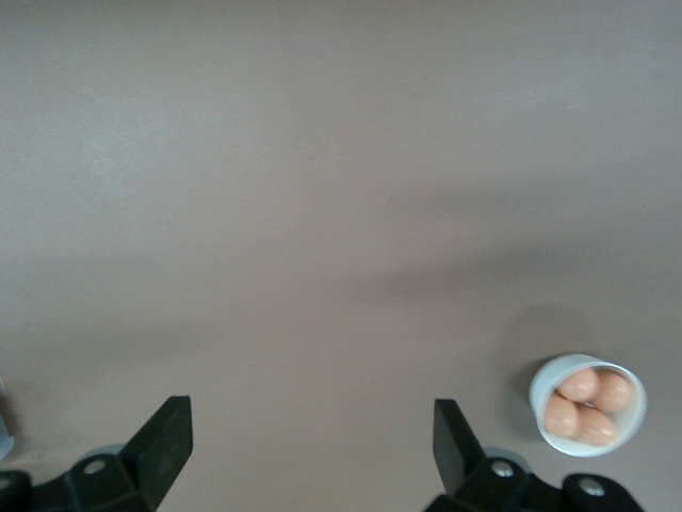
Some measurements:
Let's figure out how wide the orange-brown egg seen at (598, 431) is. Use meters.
0.040 m
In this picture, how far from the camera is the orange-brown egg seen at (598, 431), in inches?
17.5 in
